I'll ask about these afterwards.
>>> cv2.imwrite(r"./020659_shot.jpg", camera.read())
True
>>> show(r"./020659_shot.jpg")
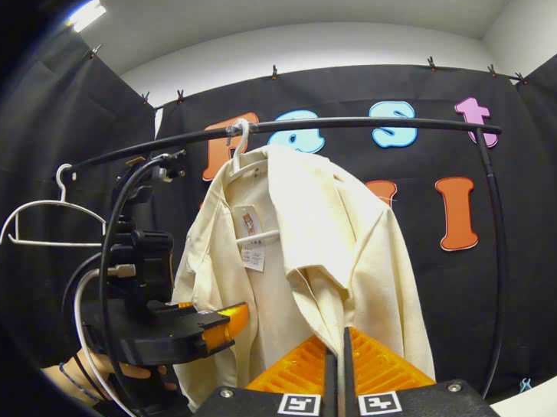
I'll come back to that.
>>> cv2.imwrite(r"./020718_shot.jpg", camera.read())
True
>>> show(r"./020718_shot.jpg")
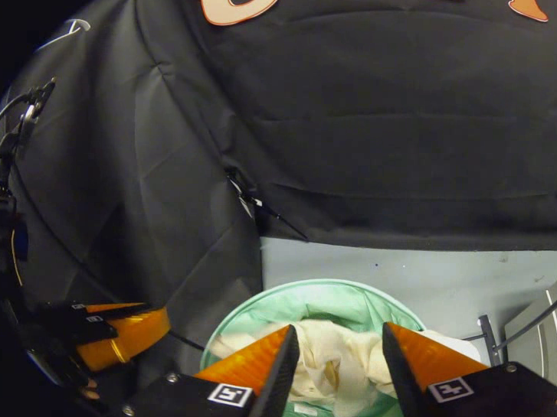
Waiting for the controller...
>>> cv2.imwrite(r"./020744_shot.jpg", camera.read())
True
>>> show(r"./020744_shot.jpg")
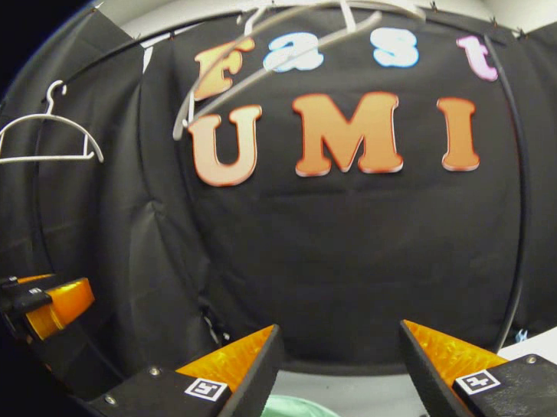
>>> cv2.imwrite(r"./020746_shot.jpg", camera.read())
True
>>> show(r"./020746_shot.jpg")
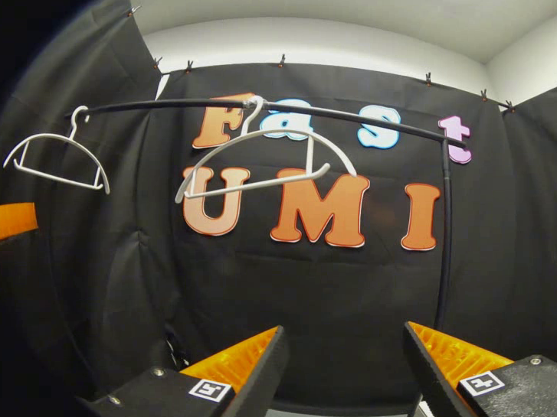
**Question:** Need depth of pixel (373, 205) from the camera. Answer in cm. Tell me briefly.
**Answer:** Estimated at 97.7 cm.

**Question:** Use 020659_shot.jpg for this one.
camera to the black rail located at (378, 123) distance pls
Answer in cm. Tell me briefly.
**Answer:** 35.7 cm, roughly.

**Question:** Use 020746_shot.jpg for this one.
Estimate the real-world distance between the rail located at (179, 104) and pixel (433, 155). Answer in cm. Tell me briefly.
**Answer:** Roughly 107.6 cm in a straight line.

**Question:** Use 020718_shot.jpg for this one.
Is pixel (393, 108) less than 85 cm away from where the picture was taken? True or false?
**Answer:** True.

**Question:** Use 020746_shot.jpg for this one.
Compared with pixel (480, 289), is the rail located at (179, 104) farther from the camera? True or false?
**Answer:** False.

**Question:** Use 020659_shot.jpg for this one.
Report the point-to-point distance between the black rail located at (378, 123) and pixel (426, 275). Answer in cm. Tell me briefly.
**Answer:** ~72.7 cm

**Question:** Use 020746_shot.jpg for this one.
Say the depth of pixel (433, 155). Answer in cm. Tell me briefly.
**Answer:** It's roughly 95.9 cm from the lens.

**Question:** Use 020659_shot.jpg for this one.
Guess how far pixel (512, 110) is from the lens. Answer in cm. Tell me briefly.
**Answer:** Close to 70.2 cm.

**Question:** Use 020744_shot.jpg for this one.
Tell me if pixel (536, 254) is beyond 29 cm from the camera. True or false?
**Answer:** True.

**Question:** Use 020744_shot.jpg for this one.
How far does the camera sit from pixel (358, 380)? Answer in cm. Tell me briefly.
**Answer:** 94.5 cm from the camera.

